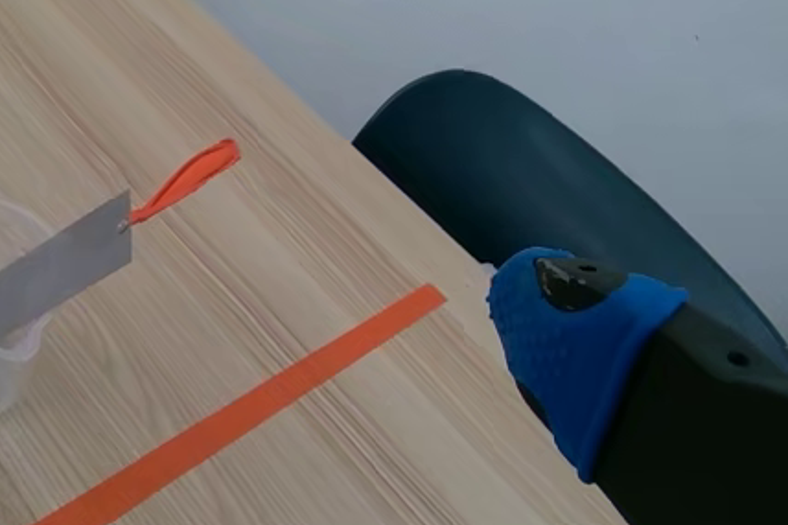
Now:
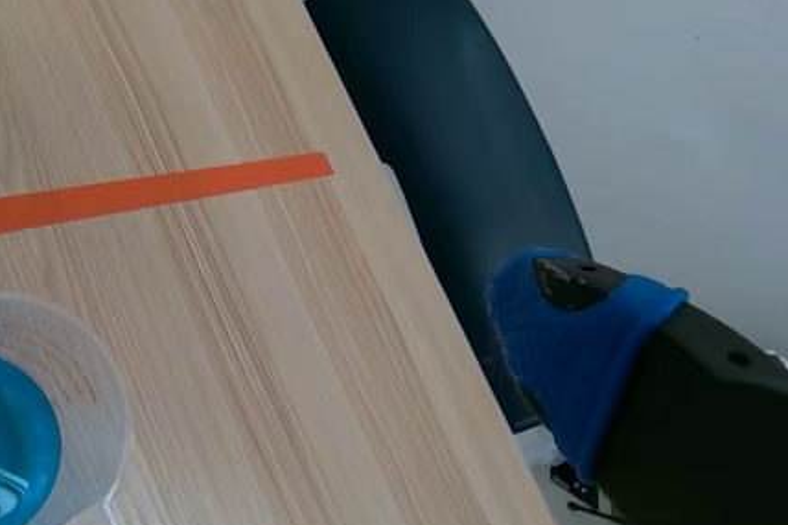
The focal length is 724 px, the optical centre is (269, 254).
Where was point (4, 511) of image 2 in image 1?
out of view
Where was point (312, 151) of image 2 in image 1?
[418, 287]
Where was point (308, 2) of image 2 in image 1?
[357, 142]
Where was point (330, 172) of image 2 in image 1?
[443, 299]
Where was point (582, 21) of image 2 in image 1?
[616, 49]
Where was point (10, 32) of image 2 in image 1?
[112, 287]
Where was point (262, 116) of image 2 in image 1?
[360, 272]
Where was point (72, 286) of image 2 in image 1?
[247, 513]
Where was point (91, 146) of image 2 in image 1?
[217, 366]
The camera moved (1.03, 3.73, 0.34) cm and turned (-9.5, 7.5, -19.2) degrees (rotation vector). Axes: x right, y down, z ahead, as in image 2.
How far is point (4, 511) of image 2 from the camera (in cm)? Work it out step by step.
Same point in image 1: out of view, so can't triangulate
Estimated depth ≈ 30.6 cm
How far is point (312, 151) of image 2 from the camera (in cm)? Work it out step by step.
Same point in image 1: (418, 287)
Lens distortion: small
Without the rotation = (418, 287) rotated by (9.5, -7.5, 19.2) degrees = (324, 200)
Disparity in y = 200 − 151 = 49 px
Pixels from centre = 200 − 254 = -54 px
Depth = (focal length × move down − pixels from centre × move ahead) / disparity = (724 × 3.73 − (-54) × 0.34) / 49 = (2700.52 − (-18.36)) / 49 = 2718.88 / 49 = 55.5 cm
